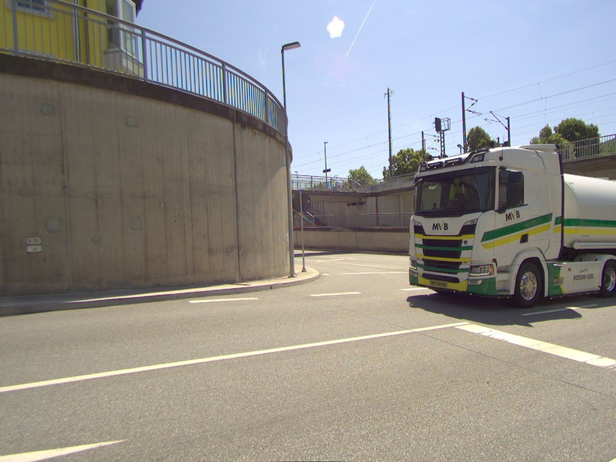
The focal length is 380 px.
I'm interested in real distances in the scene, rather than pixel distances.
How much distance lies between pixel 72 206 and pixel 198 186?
2.97 metres

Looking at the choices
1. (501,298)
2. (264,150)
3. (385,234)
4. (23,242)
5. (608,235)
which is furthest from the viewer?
(385,234)

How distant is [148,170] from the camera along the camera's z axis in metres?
9.06

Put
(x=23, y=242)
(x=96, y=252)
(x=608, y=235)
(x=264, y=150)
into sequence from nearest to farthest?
(x=23, y=242) < (x=96, y=252) < (x=608, y=235) < (x=264, y=150)

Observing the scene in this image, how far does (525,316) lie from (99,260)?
8849mm

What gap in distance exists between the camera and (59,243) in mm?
7879

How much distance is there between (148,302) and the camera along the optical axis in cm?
785

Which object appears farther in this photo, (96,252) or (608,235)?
(608,235)

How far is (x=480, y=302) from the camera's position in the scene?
347 inches

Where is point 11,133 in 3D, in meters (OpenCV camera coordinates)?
(-5.76, -1.83, 7.50)

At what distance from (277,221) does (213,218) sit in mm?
3656

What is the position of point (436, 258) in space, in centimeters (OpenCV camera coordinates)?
(327, 66, 957)

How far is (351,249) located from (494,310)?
96.9ft

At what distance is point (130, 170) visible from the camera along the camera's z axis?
28.8 feet

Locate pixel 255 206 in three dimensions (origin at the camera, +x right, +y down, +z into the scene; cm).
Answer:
(-166, -75, 1212)

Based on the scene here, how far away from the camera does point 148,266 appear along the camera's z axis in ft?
29.4

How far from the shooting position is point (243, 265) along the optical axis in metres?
11.4

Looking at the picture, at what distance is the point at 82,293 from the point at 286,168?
7877 mm

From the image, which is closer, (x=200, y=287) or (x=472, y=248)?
(x=472, y=248)

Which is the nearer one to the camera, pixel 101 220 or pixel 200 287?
pixel 101 220

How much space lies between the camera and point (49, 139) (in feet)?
25.6

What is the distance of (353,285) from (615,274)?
7412 mm

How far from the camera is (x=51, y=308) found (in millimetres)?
6856
